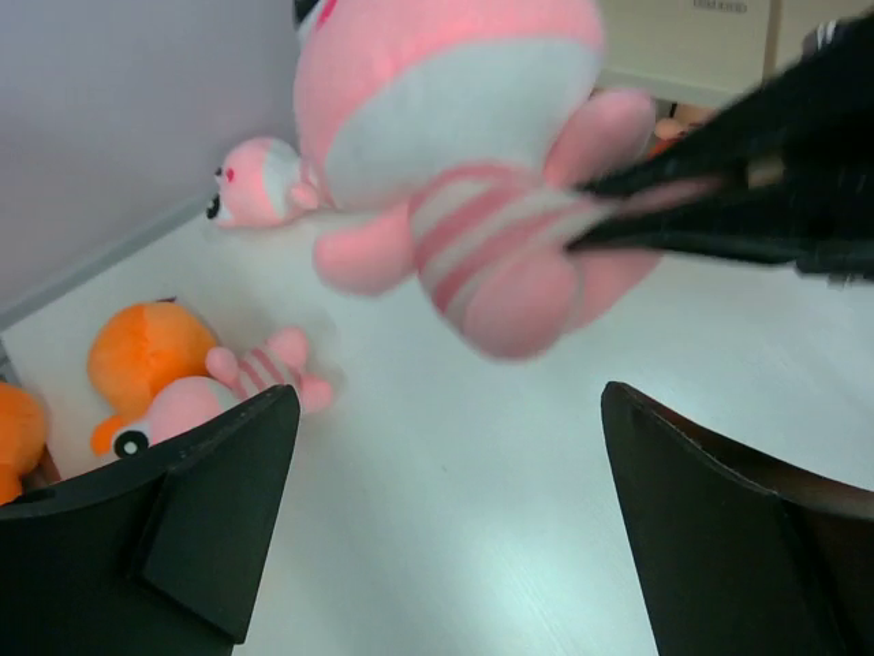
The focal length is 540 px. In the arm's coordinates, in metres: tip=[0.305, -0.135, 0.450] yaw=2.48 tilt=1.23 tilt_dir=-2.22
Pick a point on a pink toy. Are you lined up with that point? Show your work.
Pink toy: pixel (186, 403)
Where the gripper would land if lowered vertically: (472, 493)
Gap right in the picture ~ -0.249 m
Gap up in the picture ~ 0.069 m
Picture right, in the arm's axes = (cos(yaw), sin(yaw)) = (cos(2.48), sin(2.48)) = (-0.789, 0.614)
Picture up, in the arm's axes = (-sin(yaw), cos(yaw)) = (-0.614, -0.789)
Move = gap right * picture right + gap up * picture up = -0.249 * (-0.789, 0.614) + 0.069 * (-0.614, -0.789) = (0.154, -0.207) m
Goal = tip + move = (0.305, -0.135) + (0.154, -0.207) = (0.459, -0.342) m
Length of the move = sqrt(0.154**2 + (-0.207)**2) = 0.258 m
Lined up (within 0.02 m)? 0.258 >= 0.02, so no
